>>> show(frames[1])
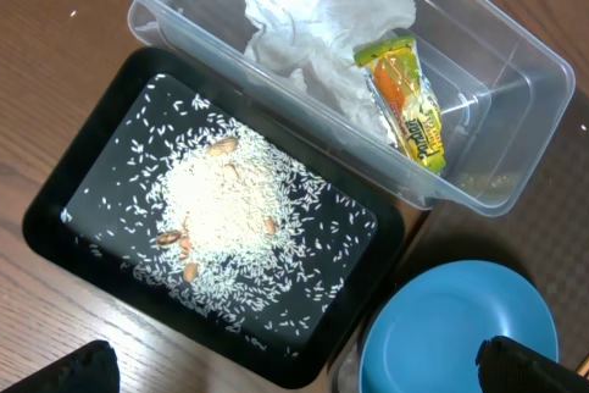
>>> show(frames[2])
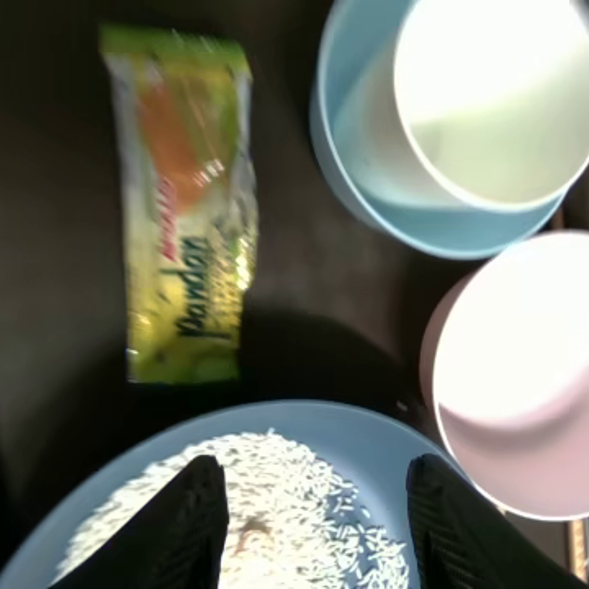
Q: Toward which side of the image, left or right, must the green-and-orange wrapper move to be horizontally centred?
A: right
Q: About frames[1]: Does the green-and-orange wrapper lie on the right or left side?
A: right
